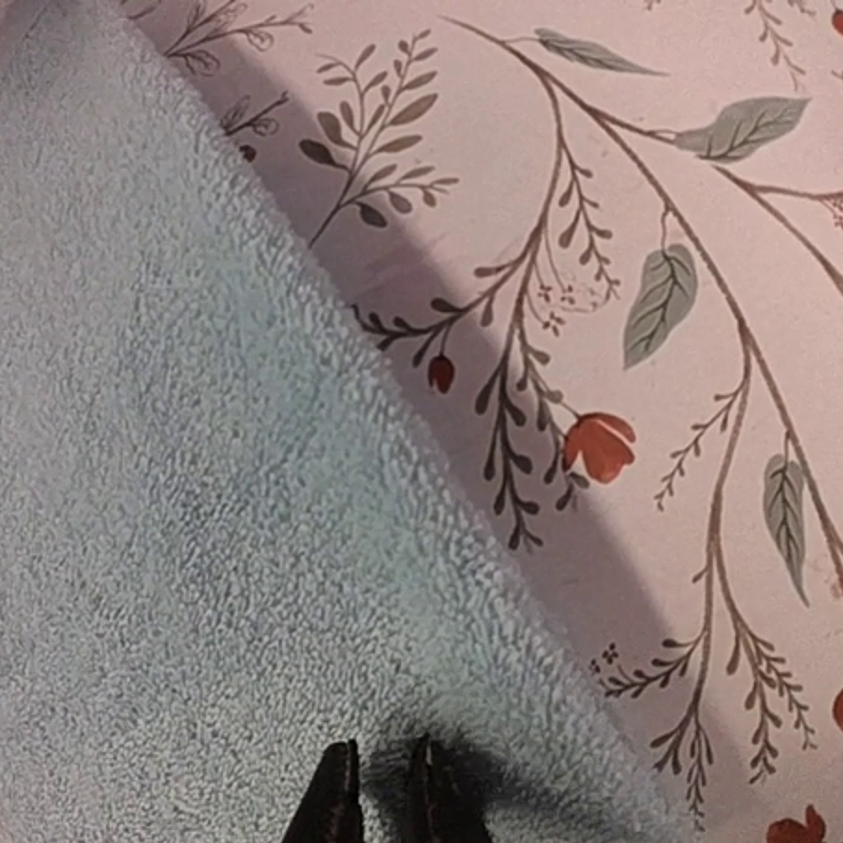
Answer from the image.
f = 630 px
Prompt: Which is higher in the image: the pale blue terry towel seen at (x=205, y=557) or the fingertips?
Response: The pale blue terry towel seen at (x=205, y=557) is higher in the image.

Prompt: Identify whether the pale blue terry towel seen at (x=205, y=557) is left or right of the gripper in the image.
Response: The answer is left.

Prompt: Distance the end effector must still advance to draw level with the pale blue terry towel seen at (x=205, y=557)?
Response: Roughly 3.5cm ahead of the tips.

